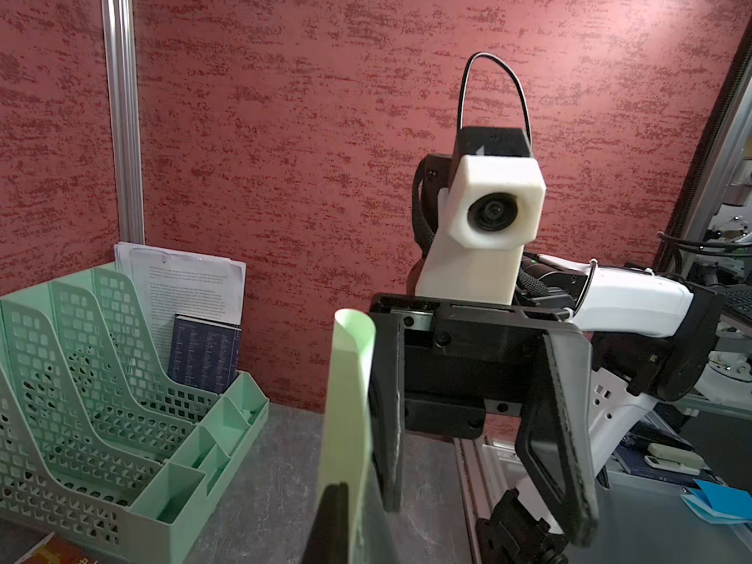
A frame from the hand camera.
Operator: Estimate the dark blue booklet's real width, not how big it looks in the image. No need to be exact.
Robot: 0.13 metres
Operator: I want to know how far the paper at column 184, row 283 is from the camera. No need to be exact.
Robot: 0.73 metres
